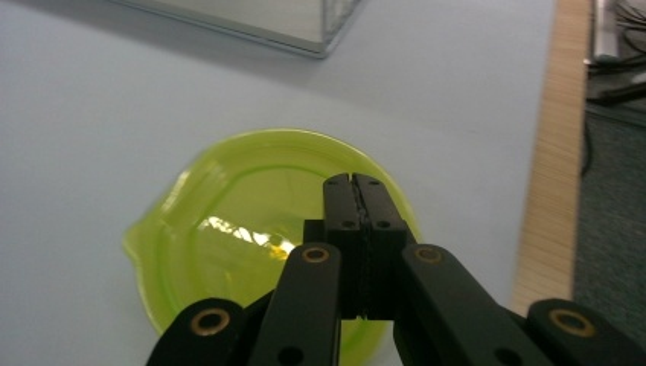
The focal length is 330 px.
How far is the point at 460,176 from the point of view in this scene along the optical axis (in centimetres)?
22.0

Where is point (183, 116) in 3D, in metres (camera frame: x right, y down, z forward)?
(-0.105, -0.050, 0.250)

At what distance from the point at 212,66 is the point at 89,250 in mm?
169

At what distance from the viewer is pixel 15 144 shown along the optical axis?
0.239 meters

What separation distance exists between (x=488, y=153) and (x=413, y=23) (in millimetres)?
152

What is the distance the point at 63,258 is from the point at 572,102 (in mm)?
387

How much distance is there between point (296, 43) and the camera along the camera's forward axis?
278 millimetres

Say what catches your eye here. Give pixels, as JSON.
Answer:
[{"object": "translucent lime-green dish", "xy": [252, 229]}]

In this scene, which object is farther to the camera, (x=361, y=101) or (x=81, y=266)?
(x=361, y=101)

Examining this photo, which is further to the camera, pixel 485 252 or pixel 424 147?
pixel 424 147

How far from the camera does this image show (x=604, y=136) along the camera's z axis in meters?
1.223

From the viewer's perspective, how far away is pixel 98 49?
29.6 centimetres

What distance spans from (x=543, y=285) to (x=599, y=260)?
3.466 ft

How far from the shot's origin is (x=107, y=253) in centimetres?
19.4

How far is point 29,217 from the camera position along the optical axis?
207 mm

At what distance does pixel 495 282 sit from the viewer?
18.3 cm

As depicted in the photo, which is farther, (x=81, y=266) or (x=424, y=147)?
(x=424, y=147)

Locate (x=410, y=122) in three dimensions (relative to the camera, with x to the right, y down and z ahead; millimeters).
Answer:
(65, -44, 244)
